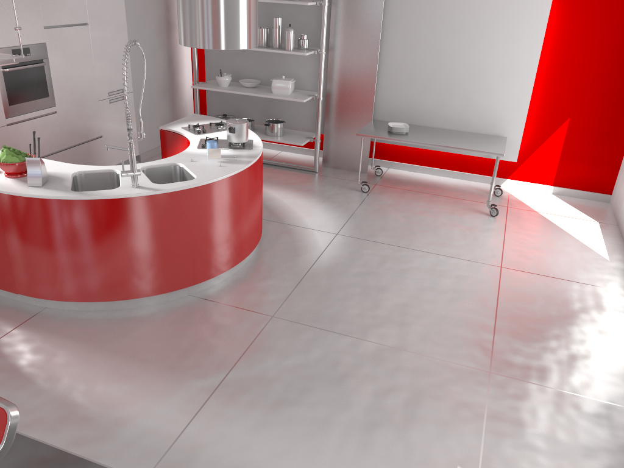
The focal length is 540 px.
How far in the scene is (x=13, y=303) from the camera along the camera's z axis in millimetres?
3843

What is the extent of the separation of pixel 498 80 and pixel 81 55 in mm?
4397

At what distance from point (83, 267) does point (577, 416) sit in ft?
10.5

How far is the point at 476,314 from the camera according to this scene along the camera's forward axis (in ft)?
13.2

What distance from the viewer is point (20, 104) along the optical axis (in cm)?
493

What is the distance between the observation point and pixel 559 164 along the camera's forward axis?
628 cm

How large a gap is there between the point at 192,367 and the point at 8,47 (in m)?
3.39

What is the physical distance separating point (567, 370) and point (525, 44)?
3.64m

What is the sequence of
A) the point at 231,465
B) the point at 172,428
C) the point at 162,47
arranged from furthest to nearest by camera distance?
the point at 162,47
the point at 172,428
the point at 231,465

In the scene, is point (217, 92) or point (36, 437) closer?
point (36, 437)

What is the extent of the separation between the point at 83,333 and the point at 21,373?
458 millimetres

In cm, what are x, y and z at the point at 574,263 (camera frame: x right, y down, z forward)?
(235, 26, 482)

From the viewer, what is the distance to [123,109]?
20.6 ft

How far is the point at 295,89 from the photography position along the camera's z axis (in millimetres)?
6721

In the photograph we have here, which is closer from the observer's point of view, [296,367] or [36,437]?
[36,437]

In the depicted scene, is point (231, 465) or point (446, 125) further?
point (446, 125)

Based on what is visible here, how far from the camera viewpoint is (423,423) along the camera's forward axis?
2.99 m

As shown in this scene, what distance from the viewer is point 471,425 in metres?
3.00

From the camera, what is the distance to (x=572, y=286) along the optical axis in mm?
4445

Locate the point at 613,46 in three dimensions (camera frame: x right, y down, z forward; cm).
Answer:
(315, -196, 564)

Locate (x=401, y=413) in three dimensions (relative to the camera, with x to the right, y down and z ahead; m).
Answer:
(0.51, 1.01, 3.06)

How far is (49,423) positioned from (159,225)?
1373 mm

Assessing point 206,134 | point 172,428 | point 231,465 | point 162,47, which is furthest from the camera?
point 162,47
